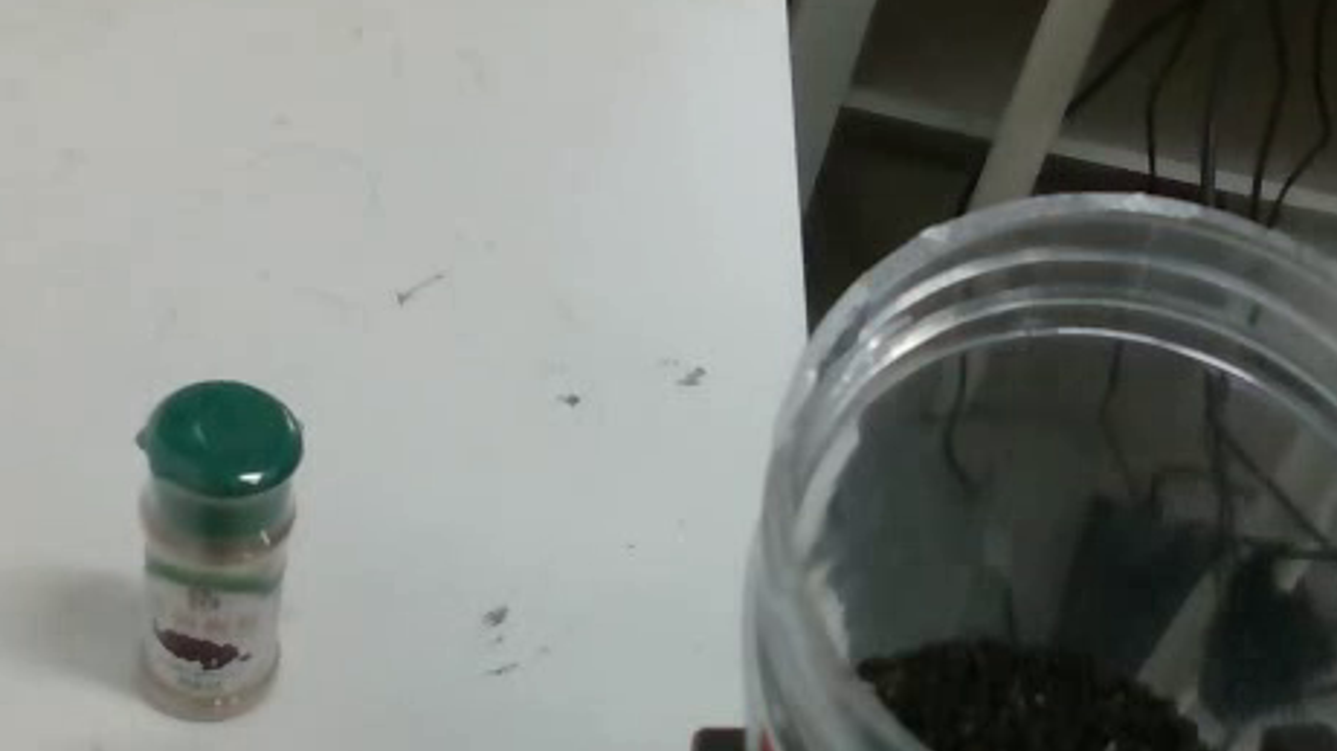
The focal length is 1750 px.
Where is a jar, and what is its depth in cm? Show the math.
Location: (221, 439)
Edges: (146, 549), (285, 549)
Span in the image = 285 - 146 = 139 px
Physical span ≈ 3.3 cm
Depth = focal length * physical span / span in the image = 1750 * 3.3 / 139 = 41.5 cm
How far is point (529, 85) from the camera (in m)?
0.696
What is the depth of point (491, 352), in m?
0.603
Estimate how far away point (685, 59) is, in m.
0.731
